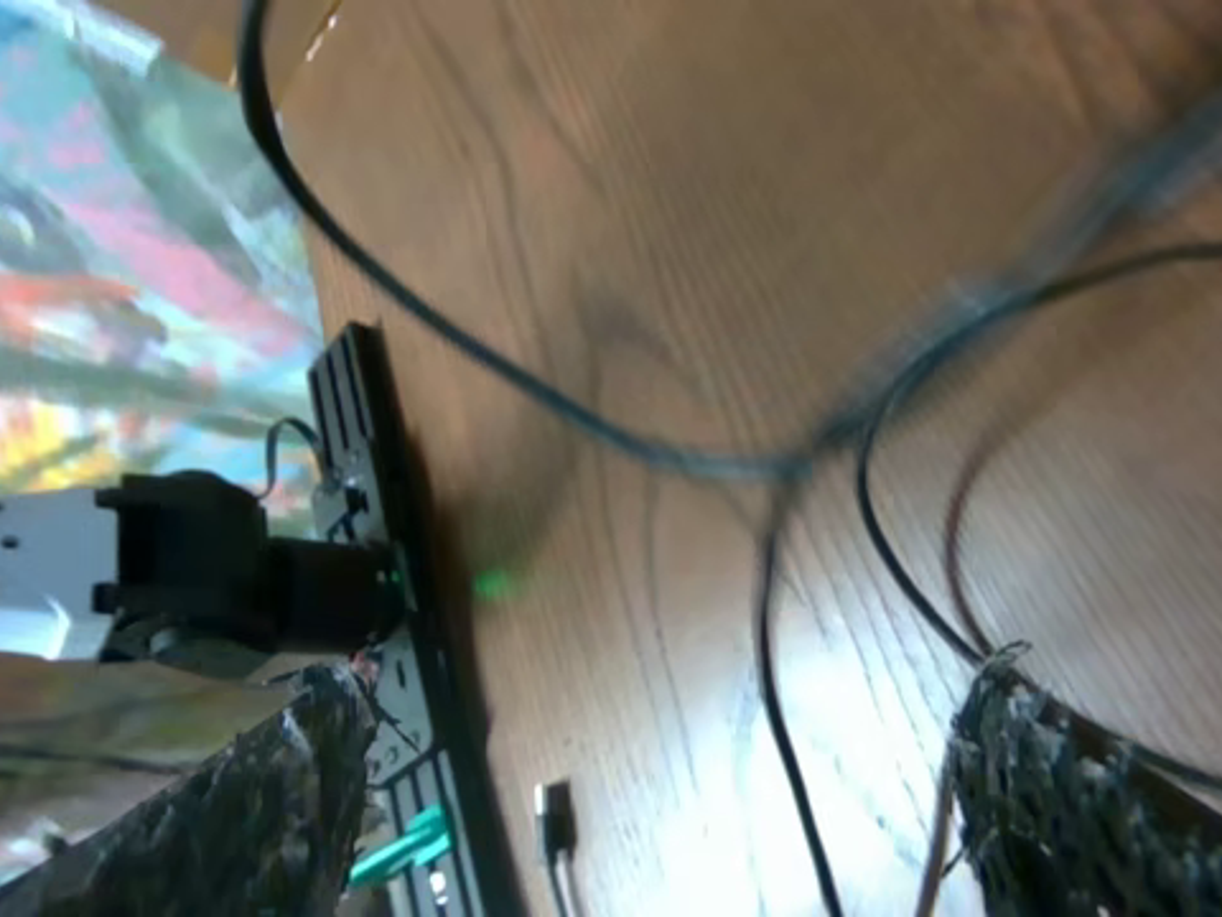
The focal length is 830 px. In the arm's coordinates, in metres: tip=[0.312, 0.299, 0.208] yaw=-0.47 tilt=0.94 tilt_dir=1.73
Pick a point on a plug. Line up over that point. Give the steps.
Plug: pixel (556, 821)
Going straight down, the gripper lands at: (1081, 719)
Offset right in the picture ~ -0.234 m
Offset up in the picture ~ -0.051 m
Picture right, in the arm's axes = (cos(yaw), sin(yaw)) = (cos(-0.47), sin(-0.47)) = (0.892, -0.453)
Picture up, in the arm's axes = (-sin(yaw), cos(yaw)) = (0.453, 0.892)
Move = offset right * picture right + offset up * picture up = -0.234 * (0.892, -0.453) + (-0.051) * (0.453, 0.892) = (-0.232, 0.061) m
New position = tip + move = (0.312, 0.299) + (-0.232, 0.061) = (0.080, 0.360) m
Distance to move = sqrt((-0.232)**2 + 0.061**2) = 0.240 m
Lined up to begin with (within 0.02 m)? 0.240 >= 0.02, so no
